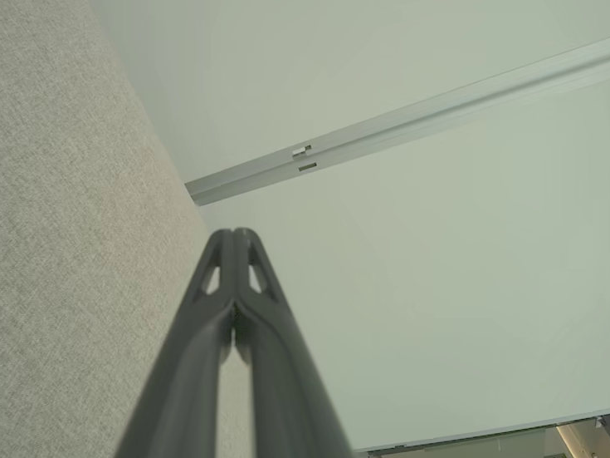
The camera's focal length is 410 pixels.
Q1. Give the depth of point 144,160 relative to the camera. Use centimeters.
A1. 35.3 centimeters

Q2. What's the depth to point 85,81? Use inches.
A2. 11.4 inches

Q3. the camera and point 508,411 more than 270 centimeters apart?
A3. no

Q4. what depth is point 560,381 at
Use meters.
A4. 1.164 meters

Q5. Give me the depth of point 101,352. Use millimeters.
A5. 226 millimeters

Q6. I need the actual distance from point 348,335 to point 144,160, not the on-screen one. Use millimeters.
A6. 842 millimeters

